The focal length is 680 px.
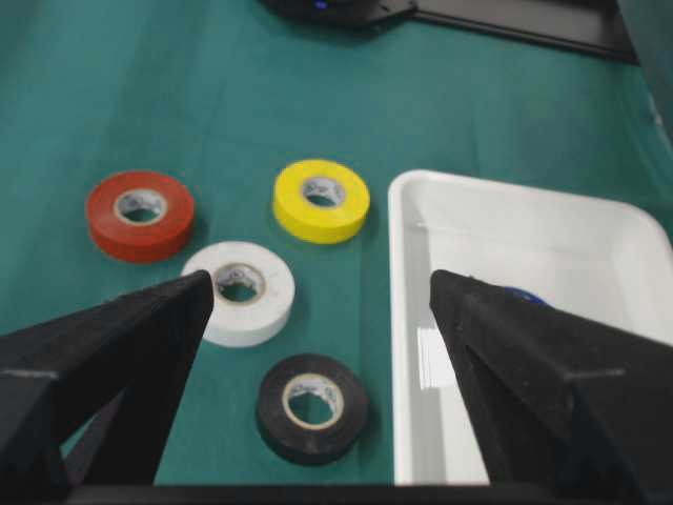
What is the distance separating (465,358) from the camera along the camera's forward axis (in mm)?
136

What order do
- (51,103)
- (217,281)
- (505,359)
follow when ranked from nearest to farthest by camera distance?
1. (505,359)
2. (217,281)
3. (51,103)

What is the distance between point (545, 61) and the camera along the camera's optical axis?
29.23 inches

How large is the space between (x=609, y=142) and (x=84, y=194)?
19.09 inches

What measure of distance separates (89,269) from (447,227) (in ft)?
0.866

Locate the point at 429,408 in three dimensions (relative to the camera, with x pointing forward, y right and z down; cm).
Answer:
(42.6, 6.1, 9.2)

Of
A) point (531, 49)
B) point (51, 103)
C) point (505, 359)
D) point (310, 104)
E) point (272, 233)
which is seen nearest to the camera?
point (505, 359)

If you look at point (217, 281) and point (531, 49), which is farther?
point (531, 49)

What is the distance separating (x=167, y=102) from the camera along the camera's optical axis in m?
0.572

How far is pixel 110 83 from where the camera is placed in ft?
1.885

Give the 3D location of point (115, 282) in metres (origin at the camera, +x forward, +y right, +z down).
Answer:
(0.445, -0.142, 0.014)

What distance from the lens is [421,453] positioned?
0.405 meters

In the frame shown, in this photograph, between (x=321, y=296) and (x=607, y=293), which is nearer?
(x=321, y=296)

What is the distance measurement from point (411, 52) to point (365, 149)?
0.178 metres

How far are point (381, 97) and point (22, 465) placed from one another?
1.942ft

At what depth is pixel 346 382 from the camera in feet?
1.341

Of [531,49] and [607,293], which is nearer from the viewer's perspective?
[607,293]

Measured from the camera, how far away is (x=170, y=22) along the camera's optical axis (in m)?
0.651

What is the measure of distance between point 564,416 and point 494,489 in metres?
0.013

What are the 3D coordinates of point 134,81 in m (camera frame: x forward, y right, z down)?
(0.583, -0.170, -0.154)

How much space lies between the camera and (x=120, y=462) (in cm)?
11.7

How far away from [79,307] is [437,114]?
1.221 ft

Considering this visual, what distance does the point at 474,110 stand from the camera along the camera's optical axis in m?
0.652
